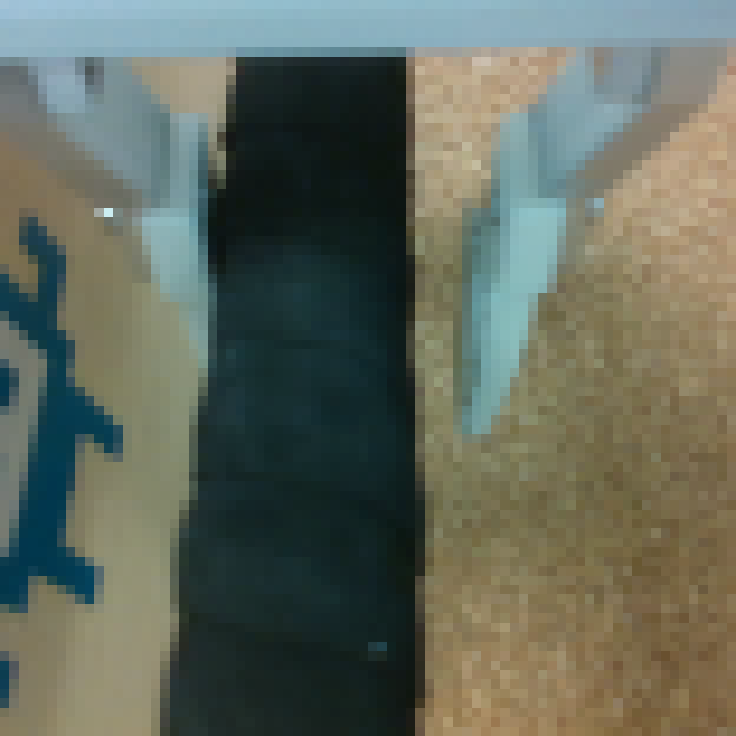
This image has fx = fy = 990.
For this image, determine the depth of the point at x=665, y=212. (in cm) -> Somewhere near 30.8 centimetres.
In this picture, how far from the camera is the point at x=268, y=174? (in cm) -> 13.7 centimetres.
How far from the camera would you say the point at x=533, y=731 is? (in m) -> Looks like 0.248 metres.
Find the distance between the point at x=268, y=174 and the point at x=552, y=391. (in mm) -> roughly 170 millimetres
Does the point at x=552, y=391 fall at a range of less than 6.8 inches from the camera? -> no
